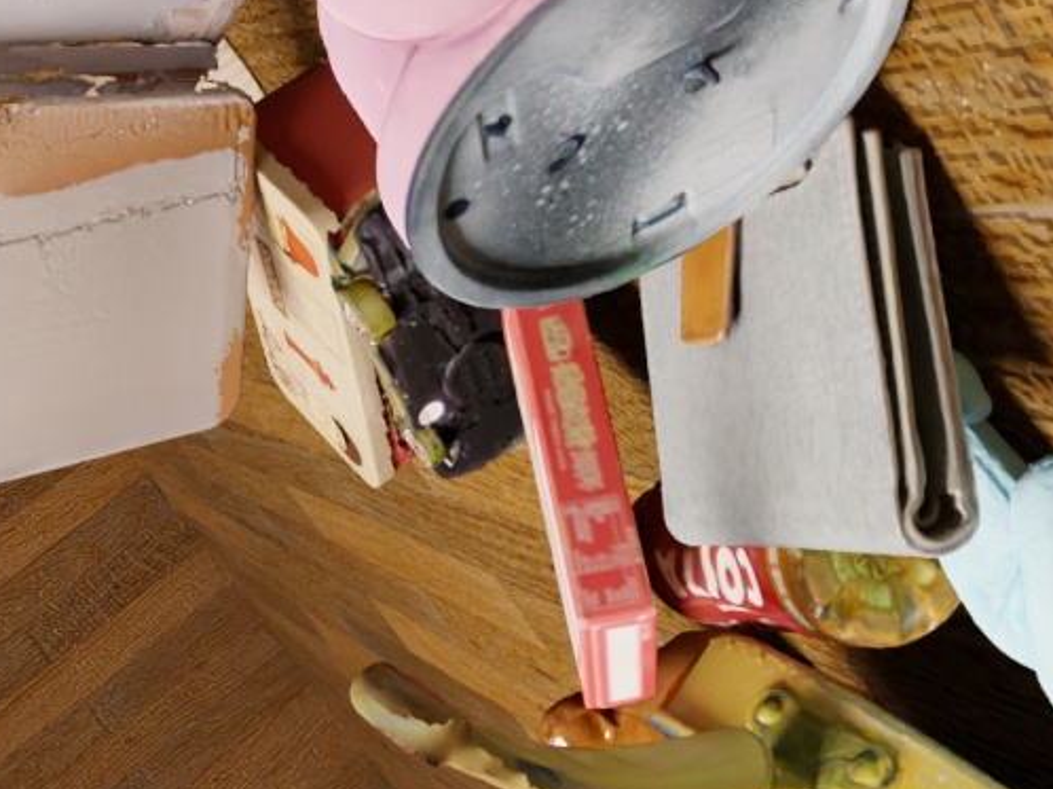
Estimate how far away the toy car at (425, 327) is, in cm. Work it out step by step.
Edge pixels: (371, 198), (484, 468)
True size ≈ 11.0 cm
Size in pixels = √((484 − 371)² + (468 − 198)²) = 293 px
Focal length ≈ 1940 px
Distance from the camera = focal length × true size / size in pixels = 1940 × 11.0 / 293 = 72.8 cm
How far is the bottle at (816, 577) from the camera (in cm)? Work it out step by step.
Edge pixels: (637, 531), (955, 613)
True size ≈ 10.4 cm
Size in pixels = √((955 − 637)² + (613 − 531)²) = 328 px
Distance from the camera = focal length × true size / size in pixels = 1940 × 10.4 / 328 = 61.5 cm
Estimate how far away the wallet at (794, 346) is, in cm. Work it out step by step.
Edge pixels: (844, 122), (844, 552)
True size ≈ 10.9 cm
Size in pixels = 552 − 122 = 430 px
Distance from the camera = focal length × true size / size in pixels = 1940 × 10.9 / 430 = 49.2 cm
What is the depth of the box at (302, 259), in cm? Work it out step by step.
Edge pixels: (320, 64), (369, 485)
True size ≈ 17.3 cm
Size in pixels = √((369 − 320)² + (485 − 64)²) = 424 px
Distance from the camera = focal length × true size / size in pixels = 1940 × 17.3 / 424 = 79.2 cm
